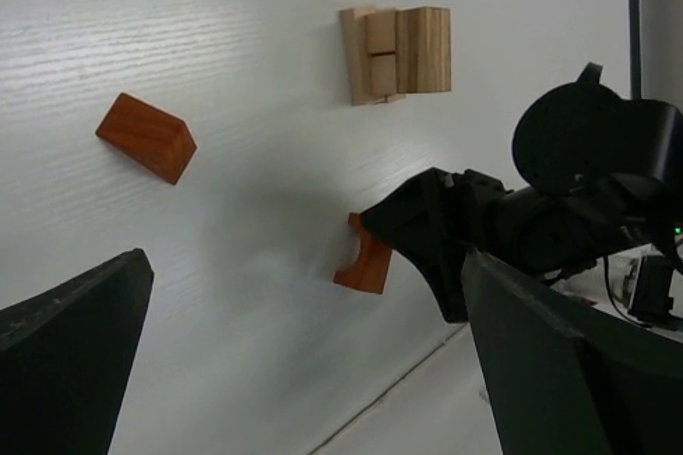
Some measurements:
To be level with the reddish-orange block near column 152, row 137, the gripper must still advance 143 mm.
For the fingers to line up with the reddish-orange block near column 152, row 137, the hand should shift 91 mm left.
